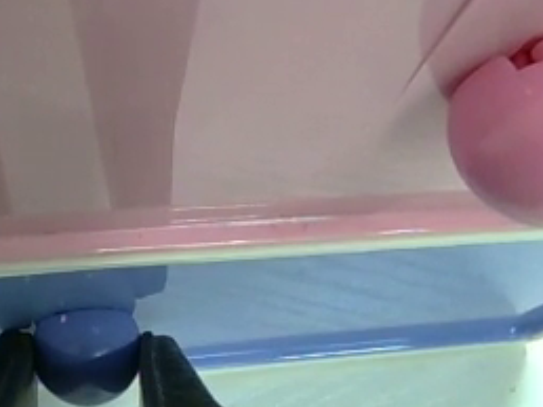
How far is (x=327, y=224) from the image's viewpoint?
117 millimetres

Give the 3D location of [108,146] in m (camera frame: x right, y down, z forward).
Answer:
(-0.019, -0.007, 0.096)

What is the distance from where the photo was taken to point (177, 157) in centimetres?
10.0

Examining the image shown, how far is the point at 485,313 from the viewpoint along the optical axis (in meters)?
0.183

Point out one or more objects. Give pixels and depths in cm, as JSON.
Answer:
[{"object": "blue knob", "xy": [83, 355], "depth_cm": 12.8}]

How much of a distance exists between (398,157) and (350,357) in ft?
0.272

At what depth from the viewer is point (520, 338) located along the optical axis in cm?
19.5

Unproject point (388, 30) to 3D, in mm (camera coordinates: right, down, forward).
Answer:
(12, -18, 91)

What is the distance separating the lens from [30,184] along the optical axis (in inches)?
3.84

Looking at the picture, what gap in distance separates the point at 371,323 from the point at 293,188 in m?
0.069

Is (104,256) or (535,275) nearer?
(104,256)

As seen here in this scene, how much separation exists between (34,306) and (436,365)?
0.097 m

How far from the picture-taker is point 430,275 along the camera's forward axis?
0.500 feet

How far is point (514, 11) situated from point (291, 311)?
0.078 metres

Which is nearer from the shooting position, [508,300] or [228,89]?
[228,89]

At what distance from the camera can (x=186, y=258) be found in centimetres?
11.2

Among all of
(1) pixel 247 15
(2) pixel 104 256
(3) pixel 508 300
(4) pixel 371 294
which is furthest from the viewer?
(3) pixel 508 300

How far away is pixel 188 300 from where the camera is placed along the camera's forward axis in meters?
0.139
